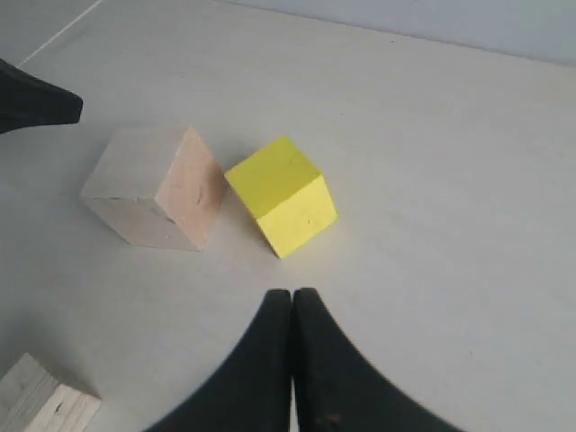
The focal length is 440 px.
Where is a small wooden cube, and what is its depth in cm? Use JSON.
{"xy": [155, 186], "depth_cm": 34.6}
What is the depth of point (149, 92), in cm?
59.4
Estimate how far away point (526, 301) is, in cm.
29.3
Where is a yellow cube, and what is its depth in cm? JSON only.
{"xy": [283, 189], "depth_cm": 32.7}
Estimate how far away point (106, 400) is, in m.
0.343
